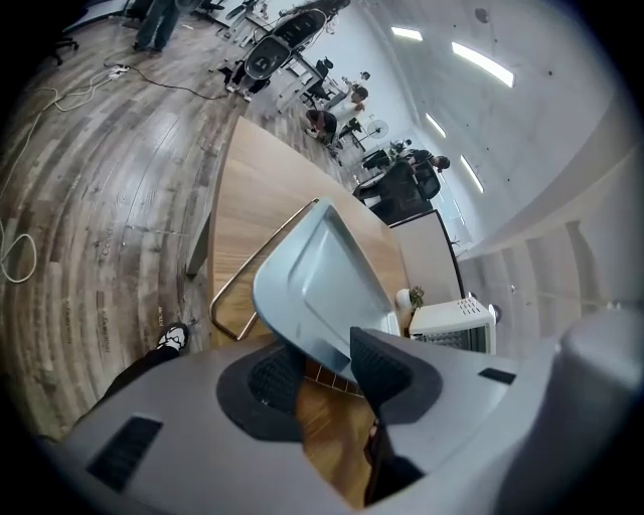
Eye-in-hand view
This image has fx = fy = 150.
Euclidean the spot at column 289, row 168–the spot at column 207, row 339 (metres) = 0.800
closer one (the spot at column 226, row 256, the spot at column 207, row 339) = spot at column 226, row 256
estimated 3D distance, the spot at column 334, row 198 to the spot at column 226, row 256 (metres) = 0.230
